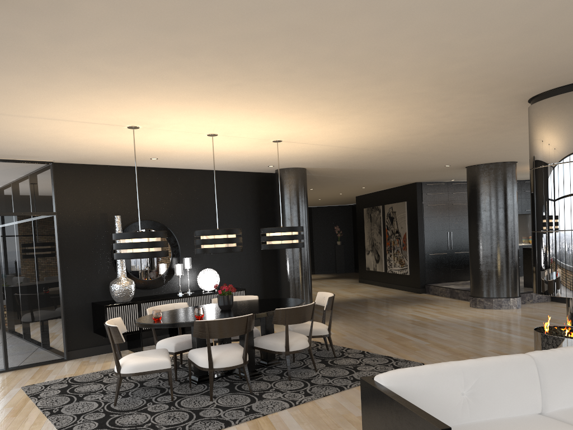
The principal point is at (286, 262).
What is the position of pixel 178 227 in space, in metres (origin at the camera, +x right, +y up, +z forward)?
(-1.72, 0.56, 7.87)

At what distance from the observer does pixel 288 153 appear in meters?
7.02

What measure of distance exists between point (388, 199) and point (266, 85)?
10.1 m

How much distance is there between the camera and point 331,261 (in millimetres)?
20042

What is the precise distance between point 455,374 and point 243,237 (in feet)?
20.4

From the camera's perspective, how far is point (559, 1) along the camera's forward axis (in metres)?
2.65

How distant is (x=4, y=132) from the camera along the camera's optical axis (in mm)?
4917

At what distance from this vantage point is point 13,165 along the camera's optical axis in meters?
6.45

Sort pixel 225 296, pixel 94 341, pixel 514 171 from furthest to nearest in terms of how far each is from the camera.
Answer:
1. pixel 514 171
2. pixel 94 341
3. pixel 225 296

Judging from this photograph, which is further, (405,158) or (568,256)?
(405,158)

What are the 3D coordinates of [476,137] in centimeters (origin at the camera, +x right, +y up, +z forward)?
(250, 164, 650)

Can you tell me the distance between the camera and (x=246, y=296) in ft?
21.6

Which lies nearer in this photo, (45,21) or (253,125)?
(45,21)

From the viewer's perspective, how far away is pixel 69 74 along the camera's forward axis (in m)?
3.37

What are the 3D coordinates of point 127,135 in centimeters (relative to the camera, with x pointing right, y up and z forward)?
(-172, 137, 535)

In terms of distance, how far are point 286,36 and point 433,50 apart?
1.04 metres

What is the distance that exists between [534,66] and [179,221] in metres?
5.55

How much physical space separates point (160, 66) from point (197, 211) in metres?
4.82

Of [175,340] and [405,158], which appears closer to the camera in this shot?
[175,340]

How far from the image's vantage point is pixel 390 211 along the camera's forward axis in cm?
1336

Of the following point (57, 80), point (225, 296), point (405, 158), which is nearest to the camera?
point (57, 80)

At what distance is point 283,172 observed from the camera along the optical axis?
8.47 m

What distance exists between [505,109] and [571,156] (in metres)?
1.03
